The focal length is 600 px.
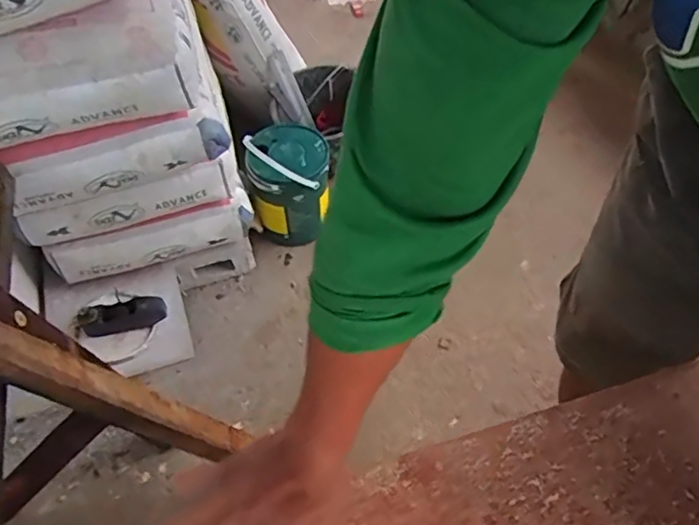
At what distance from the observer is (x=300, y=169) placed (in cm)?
122.7

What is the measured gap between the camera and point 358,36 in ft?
6.670

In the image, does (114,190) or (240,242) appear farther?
(240,242)

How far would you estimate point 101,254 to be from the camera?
44.10 inches

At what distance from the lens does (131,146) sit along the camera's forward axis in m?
0.924

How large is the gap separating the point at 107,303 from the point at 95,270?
6.8 cm

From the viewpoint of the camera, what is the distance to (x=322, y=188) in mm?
1274

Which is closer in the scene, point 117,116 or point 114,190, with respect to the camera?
point 117,116

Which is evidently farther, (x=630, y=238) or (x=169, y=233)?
(x=169, y=233)

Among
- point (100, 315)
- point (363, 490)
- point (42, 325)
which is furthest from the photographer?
point (100, 315)

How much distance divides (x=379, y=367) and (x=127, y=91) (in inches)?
23.66

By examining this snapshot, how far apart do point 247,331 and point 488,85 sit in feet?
3.390

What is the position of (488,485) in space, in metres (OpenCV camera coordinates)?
(0.120, 0.192, 0.513)

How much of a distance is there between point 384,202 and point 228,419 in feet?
2.941

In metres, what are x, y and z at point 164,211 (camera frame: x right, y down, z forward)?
(-0.337, -0.092, 1.088)

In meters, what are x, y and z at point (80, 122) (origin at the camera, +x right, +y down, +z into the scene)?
(-0.381, -0.198, 0.847)

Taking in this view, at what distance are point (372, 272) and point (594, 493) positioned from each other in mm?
312

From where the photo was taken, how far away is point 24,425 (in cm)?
111.2

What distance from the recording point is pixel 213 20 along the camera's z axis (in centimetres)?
126.0

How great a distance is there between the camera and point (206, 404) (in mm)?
1131

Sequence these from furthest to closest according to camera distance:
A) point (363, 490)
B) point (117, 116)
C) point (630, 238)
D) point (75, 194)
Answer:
point (75, 194) → point (117, 116) → point (630, 238) → point (363, 490)

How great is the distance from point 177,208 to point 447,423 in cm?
64.2

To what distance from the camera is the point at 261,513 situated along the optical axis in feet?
1.519
